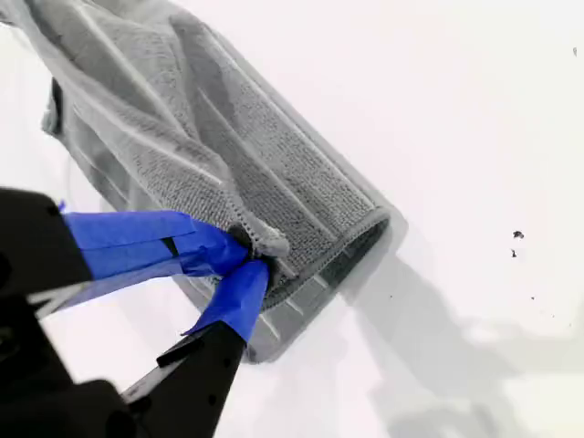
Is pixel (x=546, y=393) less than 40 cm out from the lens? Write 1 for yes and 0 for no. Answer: 1
